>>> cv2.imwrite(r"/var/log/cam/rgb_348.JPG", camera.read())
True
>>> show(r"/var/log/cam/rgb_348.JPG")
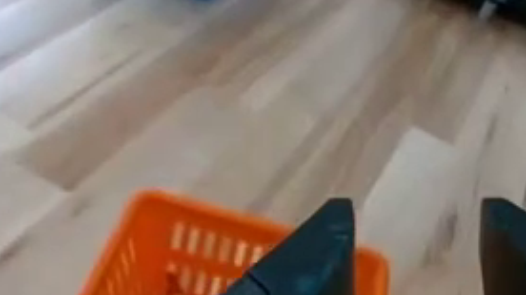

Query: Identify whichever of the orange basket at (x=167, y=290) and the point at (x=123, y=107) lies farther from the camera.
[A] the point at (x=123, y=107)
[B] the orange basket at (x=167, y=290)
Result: A
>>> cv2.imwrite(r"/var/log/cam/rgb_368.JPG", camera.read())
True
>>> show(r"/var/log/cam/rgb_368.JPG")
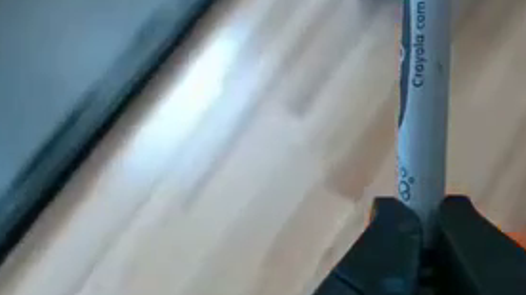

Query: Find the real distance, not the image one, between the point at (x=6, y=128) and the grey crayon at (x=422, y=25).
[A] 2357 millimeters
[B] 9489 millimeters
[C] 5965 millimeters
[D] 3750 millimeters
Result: A
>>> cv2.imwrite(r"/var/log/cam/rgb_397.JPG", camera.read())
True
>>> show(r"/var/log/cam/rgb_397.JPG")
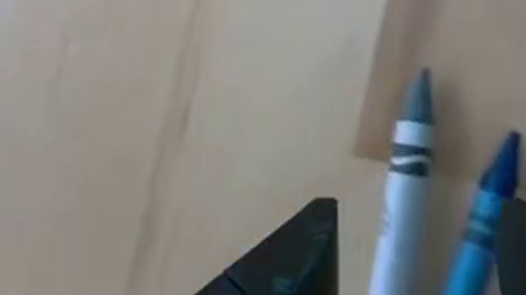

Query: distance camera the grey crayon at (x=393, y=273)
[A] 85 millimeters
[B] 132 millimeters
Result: B
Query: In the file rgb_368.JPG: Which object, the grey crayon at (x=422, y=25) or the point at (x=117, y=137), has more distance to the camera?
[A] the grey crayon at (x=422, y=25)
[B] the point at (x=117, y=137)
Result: B
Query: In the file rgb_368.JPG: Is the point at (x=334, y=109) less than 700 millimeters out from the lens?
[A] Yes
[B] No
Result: A
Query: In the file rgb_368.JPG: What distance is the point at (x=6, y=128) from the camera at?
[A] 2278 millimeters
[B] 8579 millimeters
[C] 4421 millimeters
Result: A
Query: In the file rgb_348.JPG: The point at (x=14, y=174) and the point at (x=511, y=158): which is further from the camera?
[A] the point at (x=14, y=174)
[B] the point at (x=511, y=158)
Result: B
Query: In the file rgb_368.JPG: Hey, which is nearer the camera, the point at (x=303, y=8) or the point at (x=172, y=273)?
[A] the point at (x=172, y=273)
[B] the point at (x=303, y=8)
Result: A
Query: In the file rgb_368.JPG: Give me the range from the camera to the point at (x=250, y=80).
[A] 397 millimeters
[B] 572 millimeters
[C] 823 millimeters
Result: B
